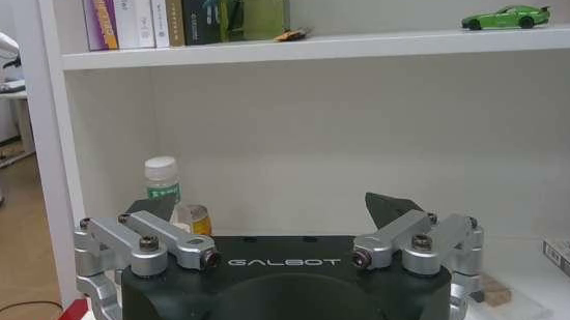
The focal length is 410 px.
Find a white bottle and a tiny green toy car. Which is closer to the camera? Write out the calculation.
White bottle: at (162, 176), depth ≈ 50.6 cm
Tiny green toy car: at (514, 16), depth ≈ 42.4 cm
Comparison: 42.4 < 50.6
Closer to the camera: tiny green toy car
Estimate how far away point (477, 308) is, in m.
0.498
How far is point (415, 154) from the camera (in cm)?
66.0
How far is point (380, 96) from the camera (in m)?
0.651
